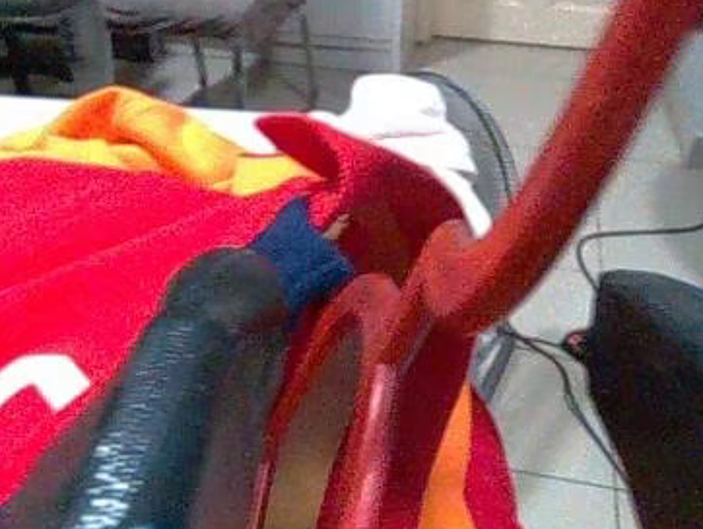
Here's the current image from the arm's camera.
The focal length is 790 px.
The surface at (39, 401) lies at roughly 21.1 centimeters from the camera.
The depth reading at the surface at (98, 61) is 103.6 centimeters.
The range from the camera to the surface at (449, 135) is 51.0 centimeters.
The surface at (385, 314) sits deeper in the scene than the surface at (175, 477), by 4.5 centimeters.
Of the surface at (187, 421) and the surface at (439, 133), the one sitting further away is the surface at (439, 133).
